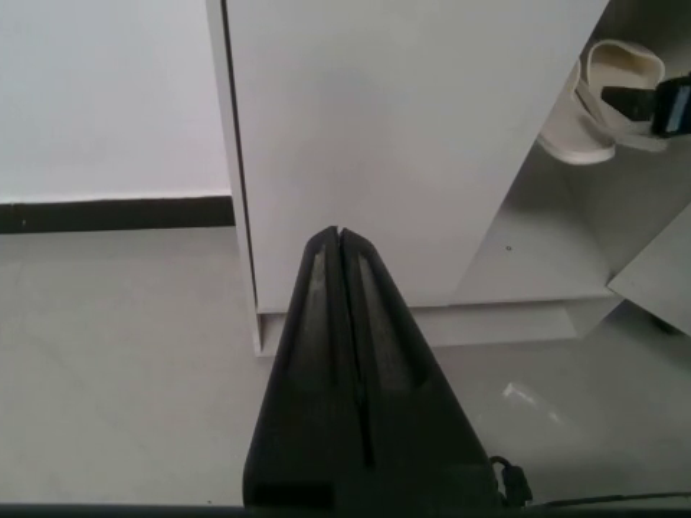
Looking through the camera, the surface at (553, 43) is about 36.3 centimeters away.
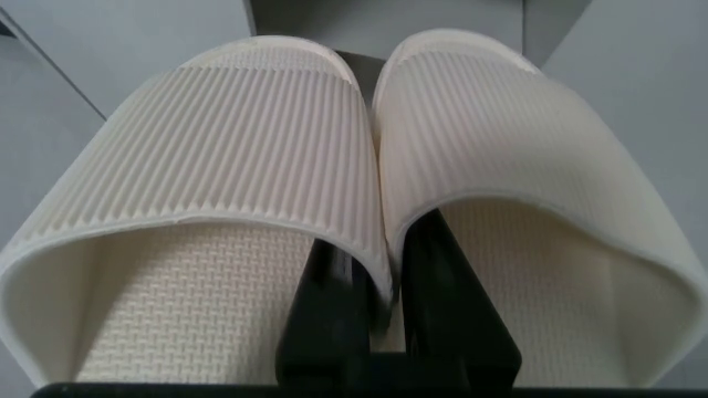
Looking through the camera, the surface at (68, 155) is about 75.8 centimeters away.
